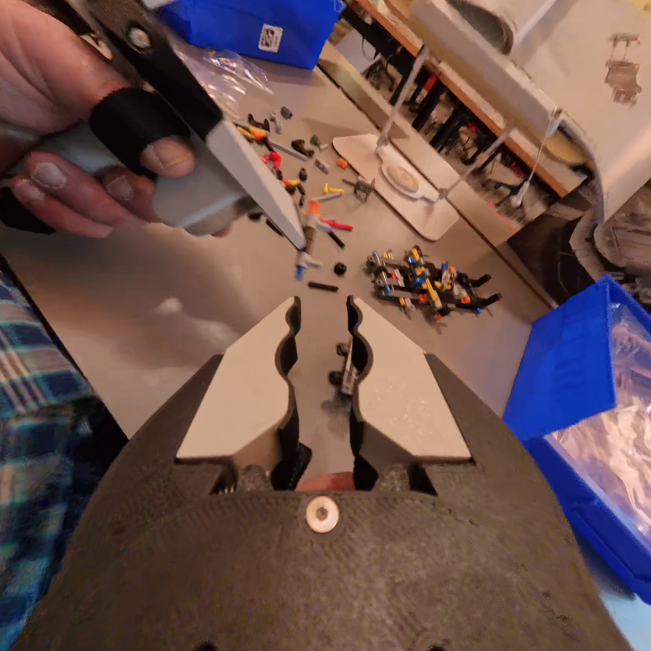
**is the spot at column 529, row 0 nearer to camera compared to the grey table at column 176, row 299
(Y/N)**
N

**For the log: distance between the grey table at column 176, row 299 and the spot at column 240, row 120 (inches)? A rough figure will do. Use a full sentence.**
distance from the grey table at column 176, row 299 to the spot at column 240, row 120 is roughly 11 inches

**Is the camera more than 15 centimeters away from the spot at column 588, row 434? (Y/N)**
Y

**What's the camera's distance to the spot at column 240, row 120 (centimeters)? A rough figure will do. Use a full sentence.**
The distance between the lens and the spot at column 240, row 120 is 34 centimeters.

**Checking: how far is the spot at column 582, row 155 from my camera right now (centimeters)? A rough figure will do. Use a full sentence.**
The z-distance from the camera to the spot at column 582, row 155 is 32 centimeters.

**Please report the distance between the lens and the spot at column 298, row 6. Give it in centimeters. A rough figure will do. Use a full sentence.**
Relative to the camera, the spot at column 298, row 6 sits at a depth of 42 centimeters.

